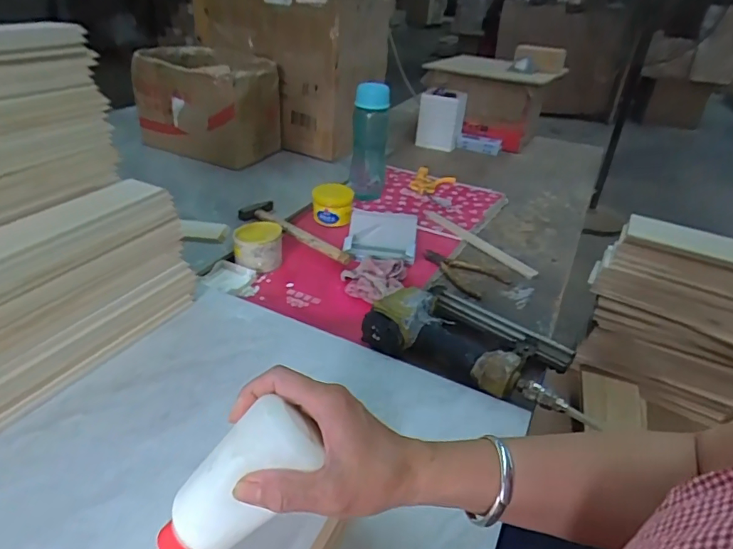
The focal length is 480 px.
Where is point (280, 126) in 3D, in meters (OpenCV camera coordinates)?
(-0.205, -0.351, 1.144)

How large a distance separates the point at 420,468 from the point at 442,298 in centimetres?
39.2

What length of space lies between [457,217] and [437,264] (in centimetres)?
21.8

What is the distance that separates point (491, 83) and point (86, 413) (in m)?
1.204

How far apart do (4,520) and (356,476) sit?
1.059ft

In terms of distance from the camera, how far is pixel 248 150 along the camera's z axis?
1096 mm

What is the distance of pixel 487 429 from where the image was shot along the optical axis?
20.75 inches

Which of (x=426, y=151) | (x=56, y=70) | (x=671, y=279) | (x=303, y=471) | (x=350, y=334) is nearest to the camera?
(x=303, y=471)

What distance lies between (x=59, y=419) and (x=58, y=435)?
0.022 m

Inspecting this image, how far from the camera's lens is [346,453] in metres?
0.300

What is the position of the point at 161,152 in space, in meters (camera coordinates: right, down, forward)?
(-0.497, -0.296, 1.167)

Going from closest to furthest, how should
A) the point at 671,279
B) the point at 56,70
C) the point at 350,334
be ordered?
the point at 56,70 < the point at 350,334 < the point at 671,279

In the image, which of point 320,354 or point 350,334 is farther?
point 350,334

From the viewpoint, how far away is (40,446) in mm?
467

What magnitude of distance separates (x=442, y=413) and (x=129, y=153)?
1.025 m

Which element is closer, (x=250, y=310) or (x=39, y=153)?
(x=39, y=153)

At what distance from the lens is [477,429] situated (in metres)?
0.528

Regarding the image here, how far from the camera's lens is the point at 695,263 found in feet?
2.713

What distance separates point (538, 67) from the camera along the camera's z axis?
4.343ft

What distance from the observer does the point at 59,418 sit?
496 millimetres

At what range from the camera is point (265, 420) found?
0.987ft

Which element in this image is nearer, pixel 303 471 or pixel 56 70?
pixel 303 471

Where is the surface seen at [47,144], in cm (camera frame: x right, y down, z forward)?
(-34.9, -14.2, 52.6)
